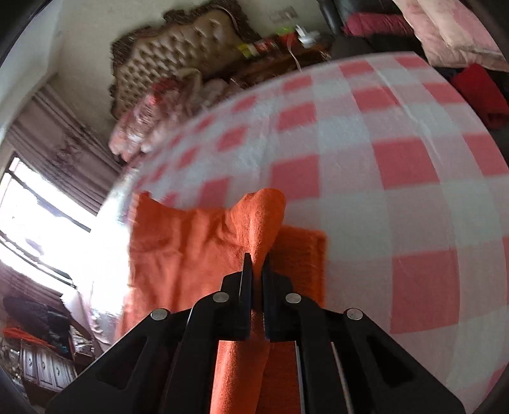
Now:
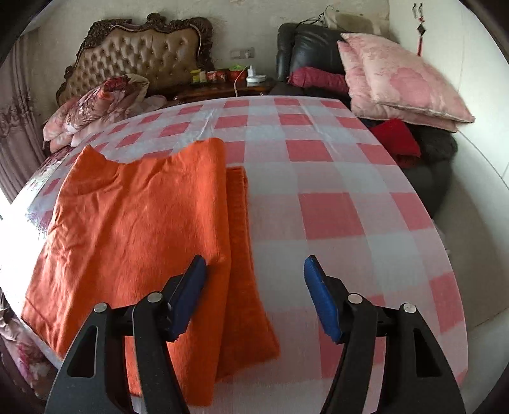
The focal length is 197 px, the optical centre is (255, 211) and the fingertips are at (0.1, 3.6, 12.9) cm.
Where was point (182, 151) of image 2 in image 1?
[234, 209]
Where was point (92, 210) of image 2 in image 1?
[158, 277]
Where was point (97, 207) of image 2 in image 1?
[162, 275]
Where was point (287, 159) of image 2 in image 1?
[379, 184]
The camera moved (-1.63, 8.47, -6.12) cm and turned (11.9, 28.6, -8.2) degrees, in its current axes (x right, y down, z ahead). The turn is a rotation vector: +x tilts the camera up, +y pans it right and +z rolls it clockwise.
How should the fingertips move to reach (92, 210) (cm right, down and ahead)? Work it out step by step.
In image 1: (158, 277)
Lens distortion: too large to triangulate
Depth by eye ≈ 16.5 cm
Right of the camera ≈ -18.6 cm
Down from the camera ≈ -0.1 cm
From the fingertips = (right, down, depth) − fingertips = (-18.6, -0.1, 16.5) − (0.1, 3.6, 12.9) = (-18.7, -3.7, 3.6) cm
Between the fingers? no
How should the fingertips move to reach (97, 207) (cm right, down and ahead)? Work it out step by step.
In image 1: (162, 275)
Lens distortion: too large to triangulate
Depth by eye ≈ 16.6 cm
Right of the camera ≈ -17.6 cm
Down from the camera ≈ -0.4 cm
From the fingertips = (right, down, depth) − fingertips = (-17.6, -0.4, 16.6) − (0.1, 3.6, 12.9) = (-17.7, -4.0, 3.7) cm
Between the fingers? no
